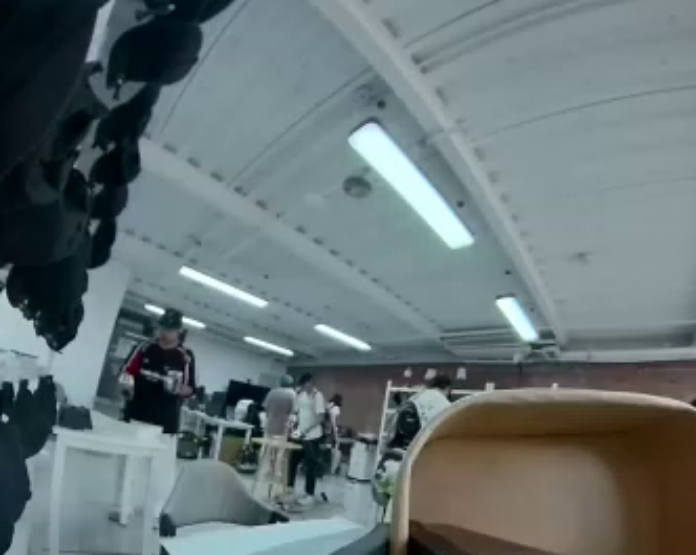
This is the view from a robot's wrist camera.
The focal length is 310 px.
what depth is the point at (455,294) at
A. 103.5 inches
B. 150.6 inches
B
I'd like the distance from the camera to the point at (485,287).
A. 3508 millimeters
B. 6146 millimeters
A
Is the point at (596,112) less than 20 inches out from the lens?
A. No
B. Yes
A
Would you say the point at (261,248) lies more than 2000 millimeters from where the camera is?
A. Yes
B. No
A
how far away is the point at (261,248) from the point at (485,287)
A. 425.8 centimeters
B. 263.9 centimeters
B
